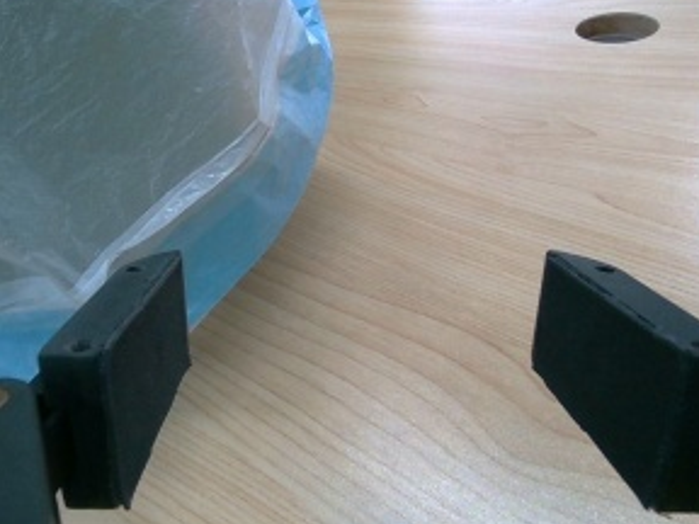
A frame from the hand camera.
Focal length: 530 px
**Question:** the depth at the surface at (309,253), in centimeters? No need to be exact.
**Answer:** Looks like 25 centimeters.

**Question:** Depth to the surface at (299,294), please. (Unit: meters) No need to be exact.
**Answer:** The depth is 0.23 meters.

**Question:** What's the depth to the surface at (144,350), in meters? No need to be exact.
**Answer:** That's 0.08 meters.

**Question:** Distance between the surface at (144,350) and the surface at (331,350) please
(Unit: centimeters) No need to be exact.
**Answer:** roughly 13 centimeters

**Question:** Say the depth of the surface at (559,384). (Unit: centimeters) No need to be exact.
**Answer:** That's 10 centimeters.

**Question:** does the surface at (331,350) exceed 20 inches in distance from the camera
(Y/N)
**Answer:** N.

